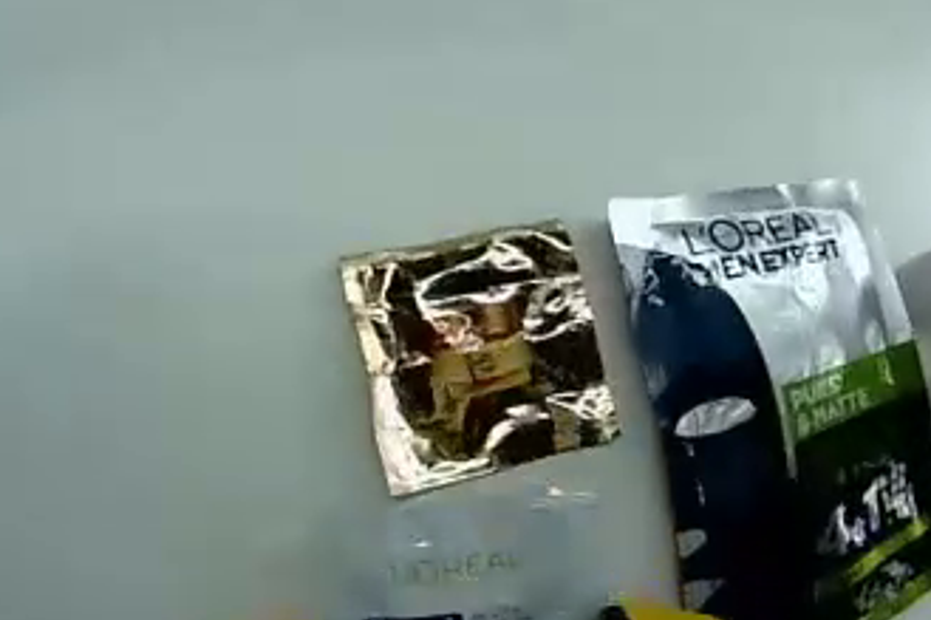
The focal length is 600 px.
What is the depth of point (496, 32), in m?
0.178
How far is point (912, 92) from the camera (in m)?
0.200
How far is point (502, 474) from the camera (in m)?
0.150
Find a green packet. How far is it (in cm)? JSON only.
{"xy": [776, 343], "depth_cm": 16.0}
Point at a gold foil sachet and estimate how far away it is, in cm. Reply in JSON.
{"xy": [473, 326], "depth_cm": 15.6}
